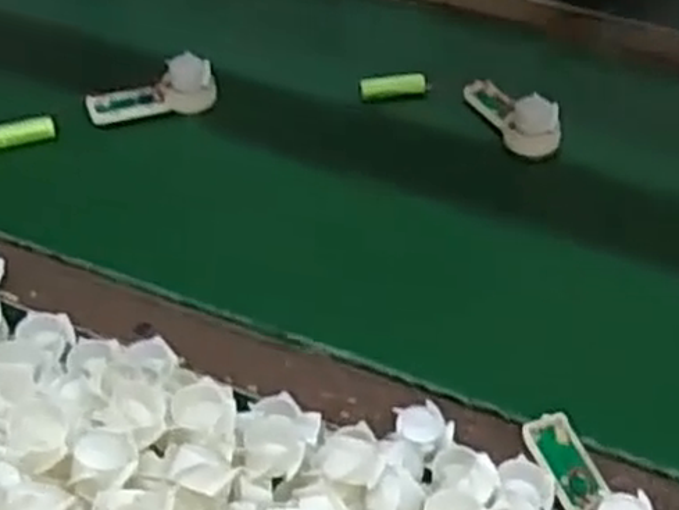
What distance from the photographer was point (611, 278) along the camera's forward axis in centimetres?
79.0

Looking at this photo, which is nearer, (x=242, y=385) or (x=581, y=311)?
(x=242, y=385)

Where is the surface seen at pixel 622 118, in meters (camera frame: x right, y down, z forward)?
(0.232, -0.112, 0.811)

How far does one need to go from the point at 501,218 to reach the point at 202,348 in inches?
11.87

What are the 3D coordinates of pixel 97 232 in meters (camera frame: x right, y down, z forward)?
(-0.161, -0.015, 0.682)

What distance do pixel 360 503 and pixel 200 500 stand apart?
74mm

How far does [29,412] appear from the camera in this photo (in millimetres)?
446

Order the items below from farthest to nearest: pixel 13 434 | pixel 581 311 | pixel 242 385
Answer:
pixel 581 311, pixel 242 385, pixel 13 434

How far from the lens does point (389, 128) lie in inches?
30.40

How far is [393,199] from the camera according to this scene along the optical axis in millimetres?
760

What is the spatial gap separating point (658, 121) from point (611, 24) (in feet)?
0.302

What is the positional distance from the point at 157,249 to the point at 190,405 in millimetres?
227

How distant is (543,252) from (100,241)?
33.8 cm

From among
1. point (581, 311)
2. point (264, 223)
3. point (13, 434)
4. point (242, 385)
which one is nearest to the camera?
point (13, 434)

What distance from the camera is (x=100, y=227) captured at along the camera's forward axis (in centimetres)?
68.4

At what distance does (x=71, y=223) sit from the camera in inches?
26.88

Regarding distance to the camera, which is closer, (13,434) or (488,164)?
(13,434)

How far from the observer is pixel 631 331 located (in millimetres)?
789

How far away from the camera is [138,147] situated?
73.5 cm

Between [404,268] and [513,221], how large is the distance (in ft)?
0.312

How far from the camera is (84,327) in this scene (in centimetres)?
58.1

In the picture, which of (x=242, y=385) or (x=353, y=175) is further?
(x=353, y=175)

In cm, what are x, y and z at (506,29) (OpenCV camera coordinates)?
(14.1, -19.0, 84.2)
